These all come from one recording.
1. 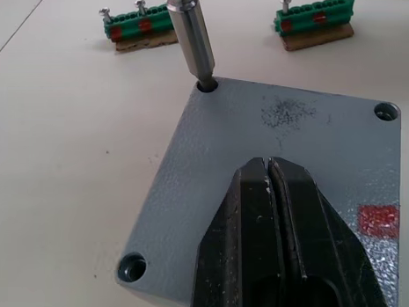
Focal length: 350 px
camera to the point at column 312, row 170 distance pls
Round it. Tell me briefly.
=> 10 centimeters, roughly.
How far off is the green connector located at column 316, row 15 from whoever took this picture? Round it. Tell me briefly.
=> 20 centimeters or so.
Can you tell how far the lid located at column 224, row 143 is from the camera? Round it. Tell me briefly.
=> I'd estimate 11 centimeters.
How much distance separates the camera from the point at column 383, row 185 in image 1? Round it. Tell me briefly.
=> Roughly 10 centimeters.
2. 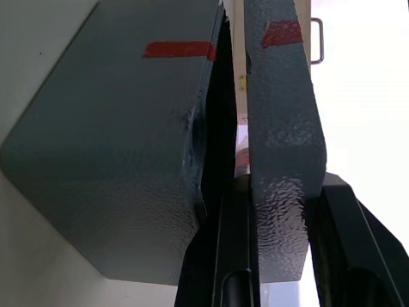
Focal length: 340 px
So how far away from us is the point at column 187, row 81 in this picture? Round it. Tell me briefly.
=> It's 9 centimeters away.
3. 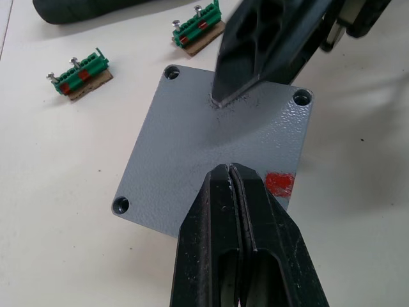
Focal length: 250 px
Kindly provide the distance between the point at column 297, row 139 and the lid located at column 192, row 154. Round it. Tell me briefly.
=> Roughly 5 centimeters.
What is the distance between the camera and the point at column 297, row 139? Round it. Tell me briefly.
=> Somewhere near 11 centimeters.
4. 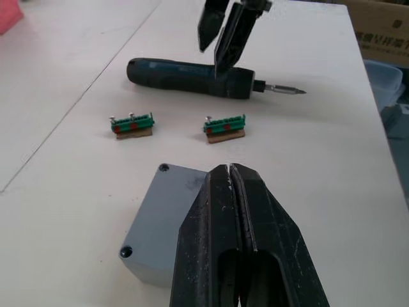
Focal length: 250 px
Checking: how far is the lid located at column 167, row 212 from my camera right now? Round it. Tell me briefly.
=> Roughly 17 centimeters from the viewpoint.
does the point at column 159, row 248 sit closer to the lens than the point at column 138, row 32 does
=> yes
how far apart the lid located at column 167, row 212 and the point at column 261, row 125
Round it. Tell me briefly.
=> Straight line: 18 centimeters.
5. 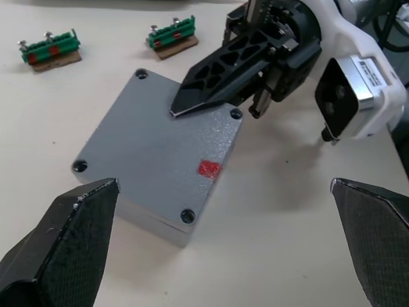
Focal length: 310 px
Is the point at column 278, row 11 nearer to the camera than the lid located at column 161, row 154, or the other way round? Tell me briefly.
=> Closer: the lid located at column 161, row 154
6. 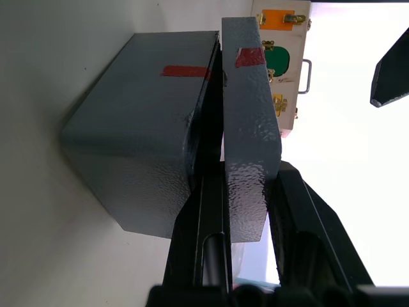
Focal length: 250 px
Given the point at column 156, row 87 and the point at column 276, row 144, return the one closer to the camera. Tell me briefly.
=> The closer one is the point at column 276, row 144.
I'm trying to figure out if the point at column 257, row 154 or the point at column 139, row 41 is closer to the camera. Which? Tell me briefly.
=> It looks like the point at column 257, row 154 is nearer.
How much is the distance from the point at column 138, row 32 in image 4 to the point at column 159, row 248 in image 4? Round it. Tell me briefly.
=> Around 45 centimeters, point to point.
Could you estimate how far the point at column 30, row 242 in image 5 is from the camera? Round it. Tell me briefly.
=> About 6 centimeters.
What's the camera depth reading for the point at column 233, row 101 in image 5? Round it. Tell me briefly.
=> About 20 centimeters.
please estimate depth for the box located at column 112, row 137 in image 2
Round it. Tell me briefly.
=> Approximately 8 centimeters.
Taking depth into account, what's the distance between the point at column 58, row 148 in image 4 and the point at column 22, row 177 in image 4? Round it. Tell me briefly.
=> About 5 centimeters apart.
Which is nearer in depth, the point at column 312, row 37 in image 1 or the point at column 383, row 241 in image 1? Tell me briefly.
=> the point at column 383, row 241 in image 1
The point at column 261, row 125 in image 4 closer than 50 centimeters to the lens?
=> yes
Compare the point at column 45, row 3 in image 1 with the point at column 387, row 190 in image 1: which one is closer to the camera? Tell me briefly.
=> Going with the point at column 387, row 190 in image 1.
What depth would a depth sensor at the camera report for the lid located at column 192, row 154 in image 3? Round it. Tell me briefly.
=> Maybe 11 centimeters.
